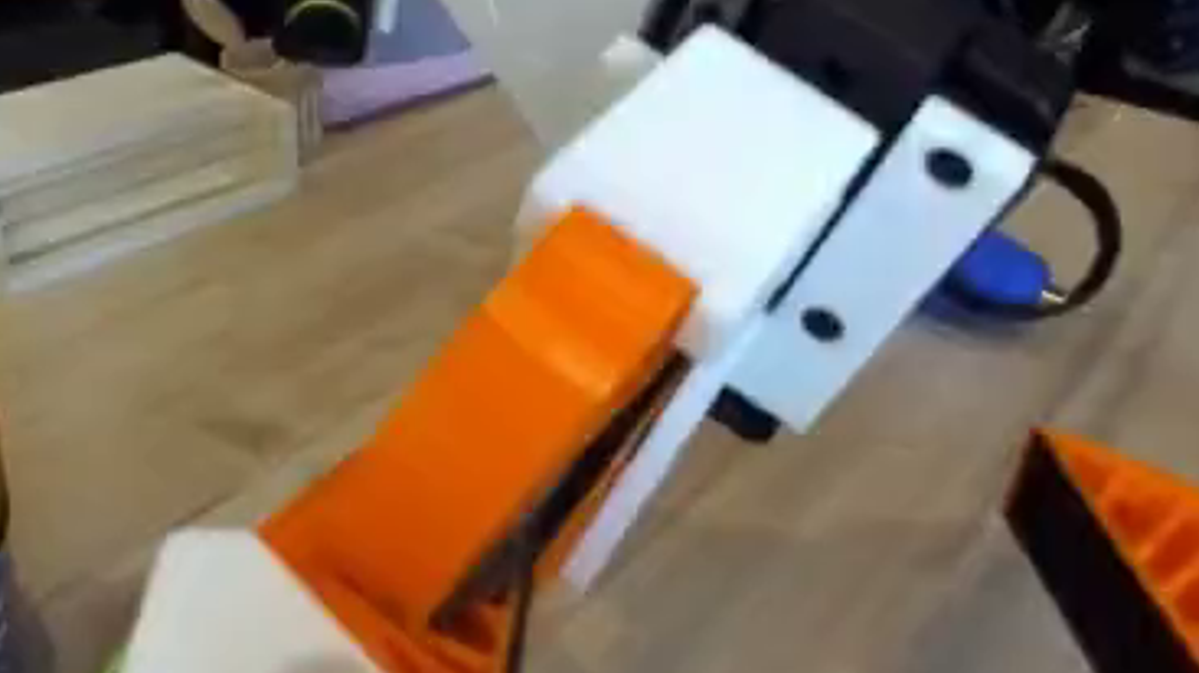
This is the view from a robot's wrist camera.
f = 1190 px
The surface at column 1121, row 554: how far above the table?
approx. 8.6 inches
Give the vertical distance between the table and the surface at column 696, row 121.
approx. 9.1 inches
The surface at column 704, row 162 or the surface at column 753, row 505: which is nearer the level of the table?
the surface at column 753, row 505
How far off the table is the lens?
approx. 11.5 inches
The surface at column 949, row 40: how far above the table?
approx. 9.4 inches
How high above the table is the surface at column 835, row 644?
approx. 0.0 inches
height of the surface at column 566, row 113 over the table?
approx. 7.9 inches
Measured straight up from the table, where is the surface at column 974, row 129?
approx. 9.0 inches
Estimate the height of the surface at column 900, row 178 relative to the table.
approx. 8.6 inches
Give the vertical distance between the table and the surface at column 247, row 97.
approx. 2.0 inches
